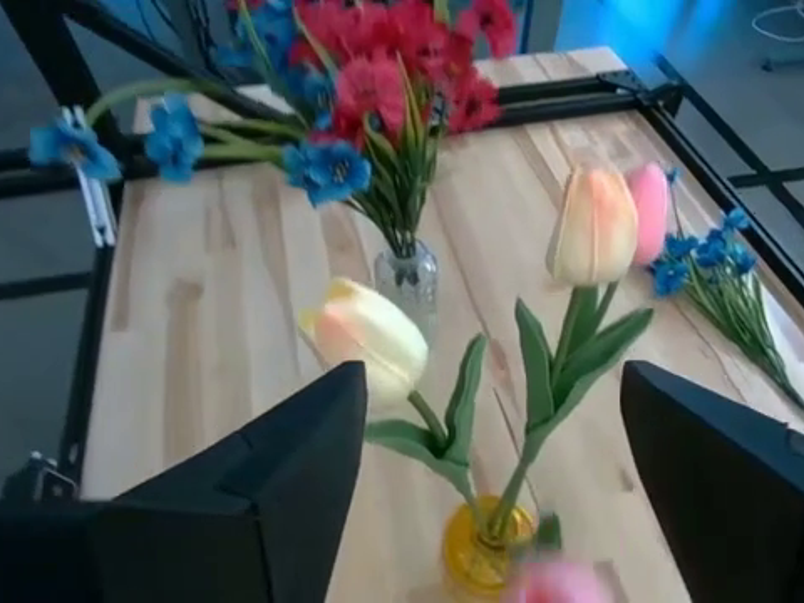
### Which way does the cream tulip seen at column 595, row 237 need to move, left or right, to be horizontally centred in the photo?
left

### State whether the fingertips appear to the right or left of the pink tulip seen at column 647, row 181 in the image.
left

### If we drive the gripper forward 2 inches, do the fingertips go past the point where they'd be even with the cream tulip seen at column 595, row 237?
no

